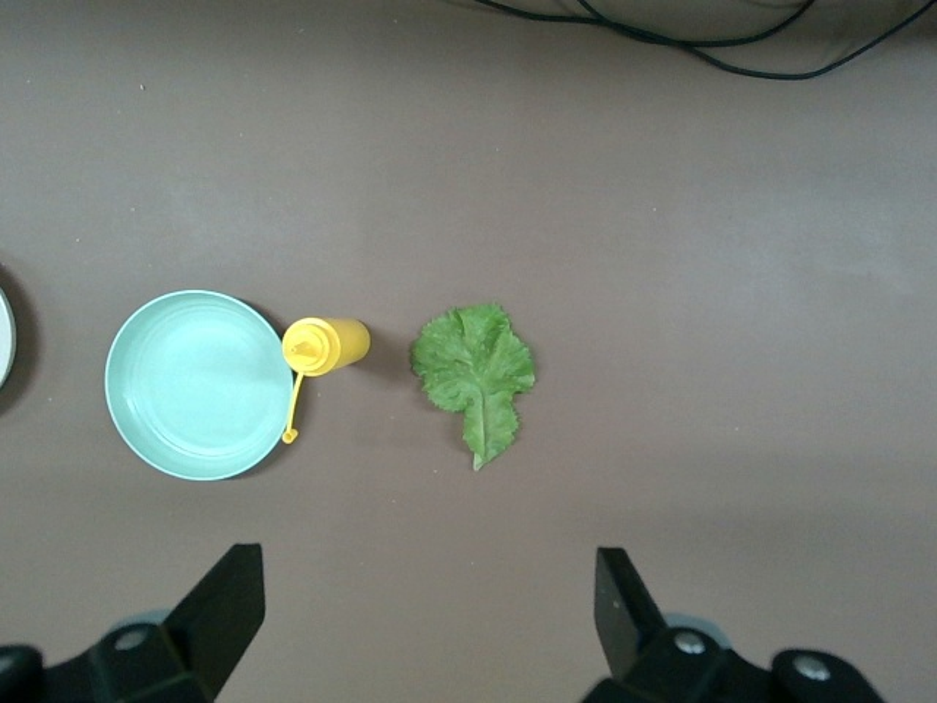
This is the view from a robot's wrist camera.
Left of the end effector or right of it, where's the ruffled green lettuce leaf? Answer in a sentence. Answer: To center on the ruffled green lettuce leaf, the arm must translate right.
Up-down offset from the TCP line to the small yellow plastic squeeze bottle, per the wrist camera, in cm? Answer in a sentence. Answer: In the tool frame, the up-or-down offset from the tool line to the small yellow plastic squeeze bottle is 3.1 cm up.
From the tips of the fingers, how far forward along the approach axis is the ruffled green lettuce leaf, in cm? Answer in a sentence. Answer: The forward distance from the fingertips along the tool axis to the ruffled green lettuce leaf is 42.2 cm.
